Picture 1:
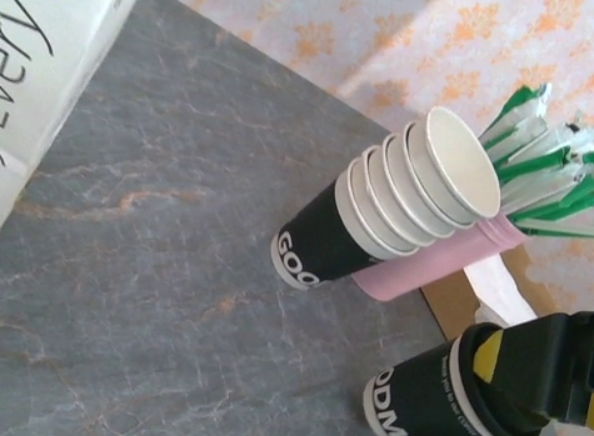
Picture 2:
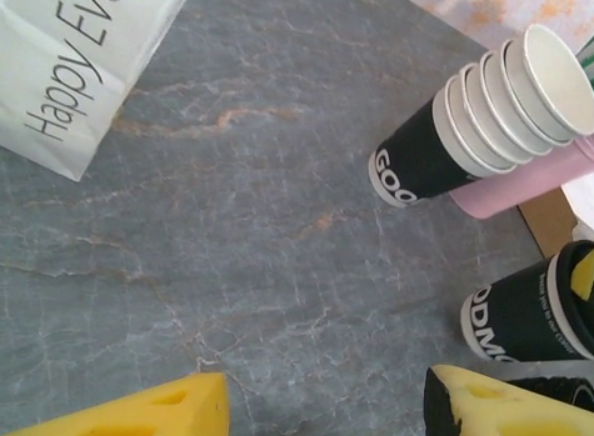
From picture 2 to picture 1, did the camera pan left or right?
Right
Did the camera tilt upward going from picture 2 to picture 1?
Yes
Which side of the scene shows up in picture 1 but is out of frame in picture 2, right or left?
Right
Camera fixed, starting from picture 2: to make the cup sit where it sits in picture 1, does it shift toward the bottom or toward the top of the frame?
Toward the bottom
